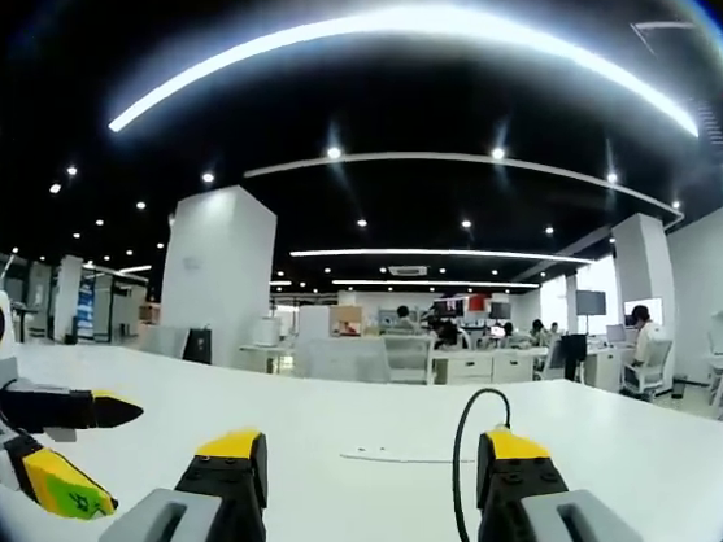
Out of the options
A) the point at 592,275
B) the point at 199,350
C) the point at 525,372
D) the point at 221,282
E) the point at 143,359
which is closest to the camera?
the point at 143,359

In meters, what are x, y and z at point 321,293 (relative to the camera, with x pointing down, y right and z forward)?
(0.434, -0.779, 5.277)

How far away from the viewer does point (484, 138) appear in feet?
8.24

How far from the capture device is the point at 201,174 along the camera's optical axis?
3.13 metres

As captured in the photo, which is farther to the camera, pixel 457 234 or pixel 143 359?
pixel 457 234

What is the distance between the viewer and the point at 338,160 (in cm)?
273.6

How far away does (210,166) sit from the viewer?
119.16 inches

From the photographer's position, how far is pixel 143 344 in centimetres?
124.3

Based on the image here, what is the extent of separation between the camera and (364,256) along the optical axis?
17.091 ft

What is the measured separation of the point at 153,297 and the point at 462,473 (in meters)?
3.63

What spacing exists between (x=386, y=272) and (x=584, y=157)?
13.094 feet

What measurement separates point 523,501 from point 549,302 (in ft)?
21.00

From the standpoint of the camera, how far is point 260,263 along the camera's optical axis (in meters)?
3.33

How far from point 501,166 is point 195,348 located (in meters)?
4.03

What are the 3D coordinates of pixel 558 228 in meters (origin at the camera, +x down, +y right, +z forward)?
(-0.888, 3.582, 4.068)

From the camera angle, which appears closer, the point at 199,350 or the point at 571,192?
the point at 199,350

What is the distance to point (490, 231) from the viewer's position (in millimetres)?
4601

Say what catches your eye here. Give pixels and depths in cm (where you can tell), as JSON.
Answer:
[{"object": "black data cable", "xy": [457, 472]}, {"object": "flat pale plate", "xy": [396, 457], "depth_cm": 34.4}]
